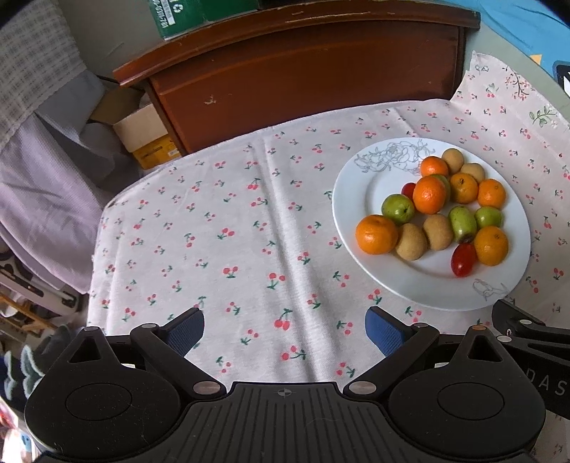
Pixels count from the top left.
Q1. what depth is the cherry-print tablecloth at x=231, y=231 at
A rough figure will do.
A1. 10 in.

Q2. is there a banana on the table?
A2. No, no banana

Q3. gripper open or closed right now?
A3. Open

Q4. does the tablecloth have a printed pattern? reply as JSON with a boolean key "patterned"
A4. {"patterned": true}

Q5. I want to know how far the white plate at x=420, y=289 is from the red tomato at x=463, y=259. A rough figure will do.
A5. 2 in.

